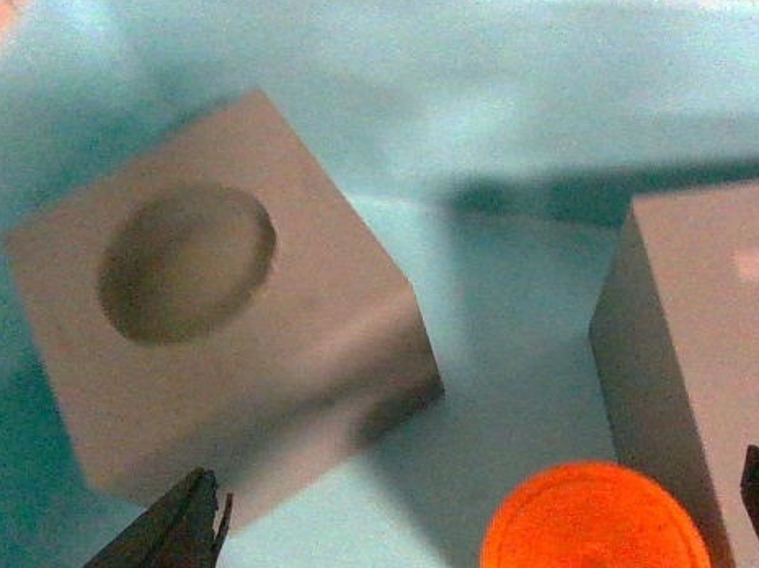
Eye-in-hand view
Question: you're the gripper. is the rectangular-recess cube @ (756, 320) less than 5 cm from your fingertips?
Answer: no

